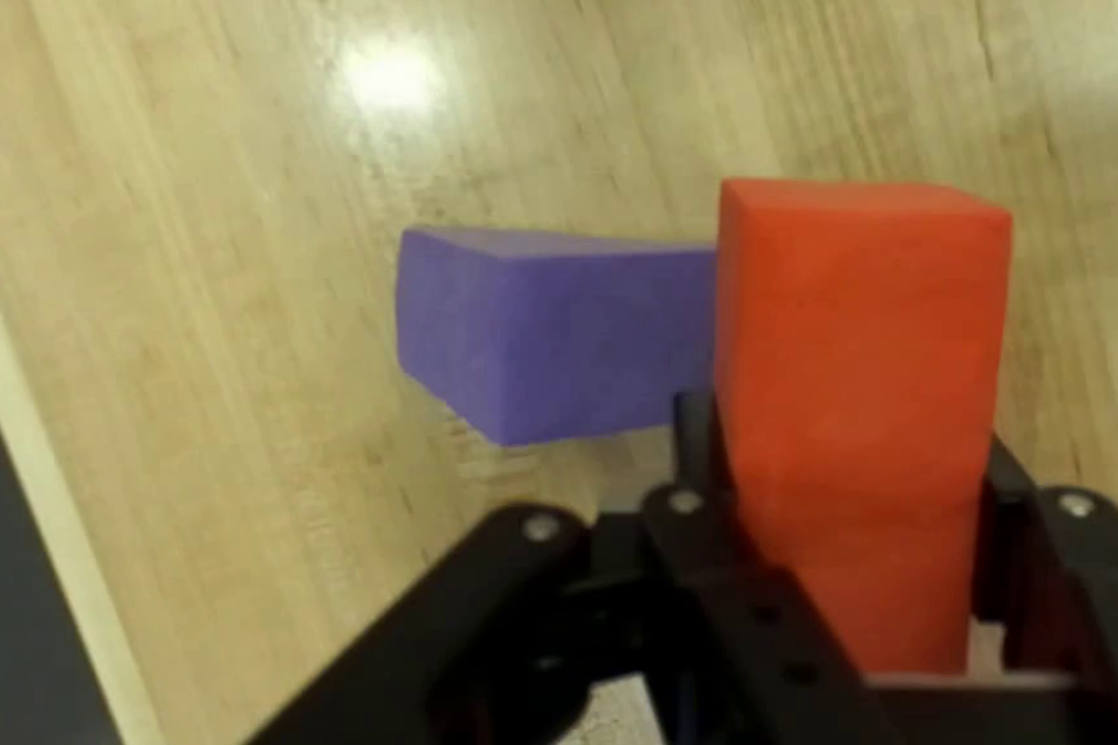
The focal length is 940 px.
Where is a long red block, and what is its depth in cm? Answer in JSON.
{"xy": [862, 268], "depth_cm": 12.4}
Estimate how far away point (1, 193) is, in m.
0.279
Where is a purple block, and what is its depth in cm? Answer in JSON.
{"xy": [552, 322], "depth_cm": 18.5}
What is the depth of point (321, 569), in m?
0.270
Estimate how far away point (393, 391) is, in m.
0.254
